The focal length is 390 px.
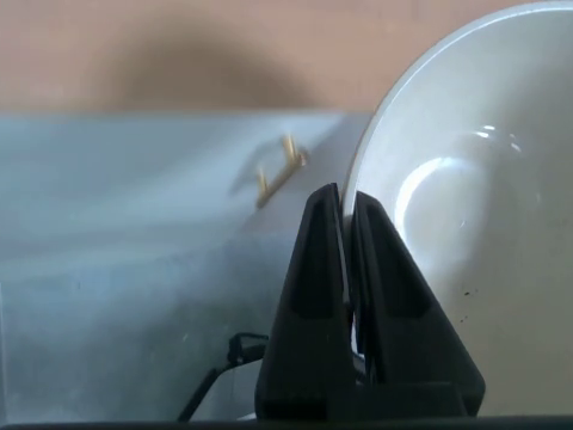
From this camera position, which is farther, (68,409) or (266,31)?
(68,409)

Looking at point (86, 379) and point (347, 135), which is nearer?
point (347, 135)

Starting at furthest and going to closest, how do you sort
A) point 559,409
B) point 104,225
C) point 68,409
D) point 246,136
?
point 68,409
point 104,225
point 246,136
point 559,409

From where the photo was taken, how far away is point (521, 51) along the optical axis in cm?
12.3

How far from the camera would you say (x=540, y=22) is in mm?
111

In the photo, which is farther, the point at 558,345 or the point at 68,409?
the point at 68,409

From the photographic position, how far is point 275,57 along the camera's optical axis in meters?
0.26

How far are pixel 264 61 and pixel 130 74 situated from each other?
8.1 centimetres

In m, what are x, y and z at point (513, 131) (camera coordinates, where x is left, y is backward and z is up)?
(-0.093, -0.153, 0.034)

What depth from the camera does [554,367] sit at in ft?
0.47

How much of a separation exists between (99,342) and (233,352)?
28.8 cm

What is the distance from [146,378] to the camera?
34.36 inches

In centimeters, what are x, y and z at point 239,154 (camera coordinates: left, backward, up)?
(4.0, -34.7, 5.3)

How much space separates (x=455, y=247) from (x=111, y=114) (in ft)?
0.60

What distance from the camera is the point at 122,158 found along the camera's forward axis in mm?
295

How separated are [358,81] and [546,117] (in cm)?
15.0

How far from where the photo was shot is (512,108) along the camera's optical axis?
14.6 cm

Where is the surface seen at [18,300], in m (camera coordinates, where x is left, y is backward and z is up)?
(0.536, -0.819, -0.172)

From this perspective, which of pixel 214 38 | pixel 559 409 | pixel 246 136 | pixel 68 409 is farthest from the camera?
pixel 68 409

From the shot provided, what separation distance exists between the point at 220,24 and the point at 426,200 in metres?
0.17

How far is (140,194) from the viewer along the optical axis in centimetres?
39.3

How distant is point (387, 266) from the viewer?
8.9 cm

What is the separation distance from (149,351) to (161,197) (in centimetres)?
58.6
